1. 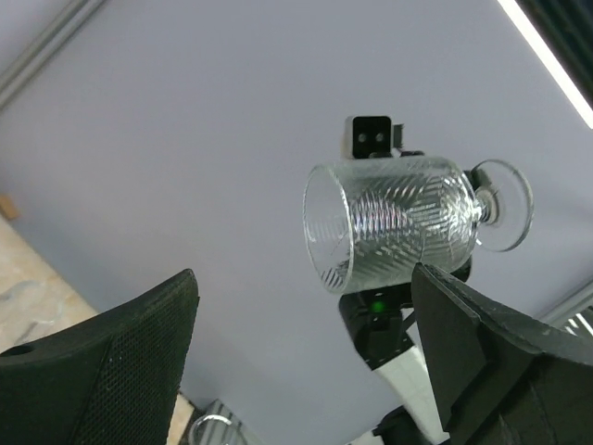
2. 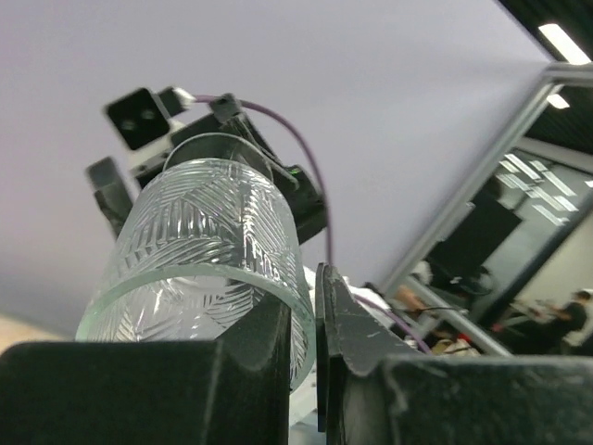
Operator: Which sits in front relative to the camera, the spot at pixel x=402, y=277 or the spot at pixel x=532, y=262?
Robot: Between the spot at pixel x=402, y=277 and the spot at pixel x=532, y=262, the lens is nearest to the spot at pixel x=402, y=277.
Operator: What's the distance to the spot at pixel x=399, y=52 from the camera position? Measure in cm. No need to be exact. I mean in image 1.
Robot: The z-distance from the camera to the spot at pixel x=399, y=52 is 71 cm.
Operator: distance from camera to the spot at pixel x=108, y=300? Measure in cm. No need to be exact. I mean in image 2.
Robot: The distance between the lens and the spot at pixel x=108, y=300 is 11 cm.
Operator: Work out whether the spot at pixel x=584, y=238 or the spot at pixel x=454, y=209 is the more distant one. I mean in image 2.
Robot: Looking at the spot at pixel x=584, y=238 and the spot at pixel x=454, y=209, the one further back is the spot at pixel x=584, y=238.
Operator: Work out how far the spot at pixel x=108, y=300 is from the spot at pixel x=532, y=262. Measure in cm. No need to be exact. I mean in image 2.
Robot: The distance of the spot at pixel x=108, y=300 from the spot at pixel x=532, y=262 is about 489 cm.
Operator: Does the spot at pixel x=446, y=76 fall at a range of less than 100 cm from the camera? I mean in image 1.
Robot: Yes
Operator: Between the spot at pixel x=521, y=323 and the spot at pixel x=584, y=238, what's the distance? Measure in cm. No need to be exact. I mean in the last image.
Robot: The vector from the spot at pixel x=521, y=323 to the spot at pixel x=584, y=238 has a length of 107 cm.
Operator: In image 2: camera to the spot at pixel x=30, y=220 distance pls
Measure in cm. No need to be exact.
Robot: The spot at pixel x=30, y=220 appears at a camera distance of 74 cm.
